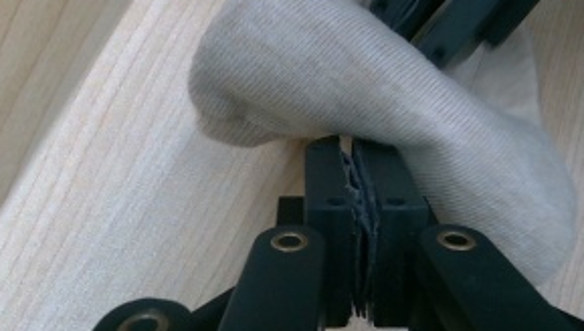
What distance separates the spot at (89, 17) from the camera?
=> 153 millimeters
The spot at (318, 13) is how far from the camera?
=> 79 millimeters
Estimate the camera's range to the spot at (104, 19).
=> 153 millimeters
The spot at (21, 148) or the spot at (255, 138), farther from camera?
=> the spot at (21, 148)
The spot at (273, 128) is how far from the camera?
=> 92 millimeters
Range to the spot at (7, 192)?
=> 133 millimeters
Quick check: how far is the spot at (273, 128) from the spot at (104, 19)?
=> 95 millimeters
